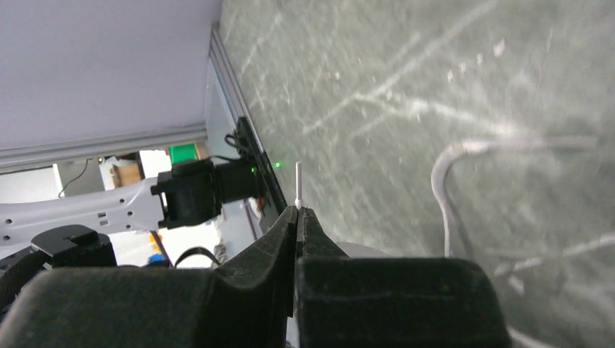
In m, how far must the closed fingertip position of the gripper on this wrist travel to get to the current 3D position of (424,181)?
0.110

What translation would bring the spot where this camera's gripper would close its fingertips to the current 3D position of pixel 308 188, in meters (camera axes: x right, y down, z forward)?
(0.000, 0.000, 0.226)

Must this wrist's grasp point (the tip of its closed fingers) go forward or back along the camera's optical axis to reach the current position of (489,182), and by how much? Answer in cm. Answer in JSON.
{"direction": "forward", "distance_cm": 3.0}

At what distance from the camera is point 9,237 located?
13.22 inches

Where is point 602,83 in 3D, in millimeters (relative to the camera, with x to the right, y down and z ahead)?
(119, -37, 128)

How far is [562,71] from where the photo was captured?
139 millimetres

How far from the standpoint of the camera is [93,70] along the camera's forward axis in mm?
560

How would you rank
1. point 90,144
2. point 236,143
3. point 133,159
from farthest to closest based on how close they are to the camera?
point 133,159, point 90,144, point 236,143

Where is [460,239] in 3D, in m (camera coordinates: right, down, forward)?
(0.095, 0.044, 0.203)

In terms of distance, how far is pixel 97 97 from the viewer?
613 millimetres

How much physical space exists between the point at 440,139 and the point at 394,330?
0.626 feet

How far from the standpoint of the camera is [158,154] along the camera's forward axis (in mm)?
3059

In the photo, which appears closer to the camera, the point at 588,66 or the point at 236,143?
the point at 588,66

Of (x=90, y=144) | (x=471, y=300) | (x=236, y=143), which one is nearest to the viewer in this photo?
(x=471, y=300)

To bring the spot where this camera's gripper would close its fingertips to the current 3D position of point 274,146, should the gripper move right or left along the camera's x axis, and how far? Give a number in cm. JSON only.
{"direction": "left", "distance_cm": 4.8}

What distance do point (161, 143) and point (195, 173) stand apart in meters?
0.399

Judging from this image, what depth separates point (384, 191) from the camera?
0.259 metres

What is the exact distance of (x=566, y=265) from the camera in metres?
0.153

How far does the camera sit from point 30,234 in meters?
0.343

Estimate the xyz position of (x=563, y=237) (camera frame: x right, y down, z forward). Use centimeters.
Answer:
(12.2, 3.2, 15.1)

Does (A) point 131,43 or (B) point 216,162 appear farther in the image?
(B) point 216,162

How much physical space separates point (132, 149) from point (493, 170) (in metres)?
0.763

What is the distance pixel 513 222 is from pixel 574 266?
0.032 metres

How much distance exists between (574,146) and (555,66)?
3.7 cm

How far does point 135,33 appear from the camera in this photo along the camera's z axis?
1.750ft

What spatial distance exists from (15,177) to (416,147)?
3457 millimetres

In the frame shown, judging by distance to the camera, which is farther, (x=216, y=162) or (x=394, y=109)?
(x=216, y=162)
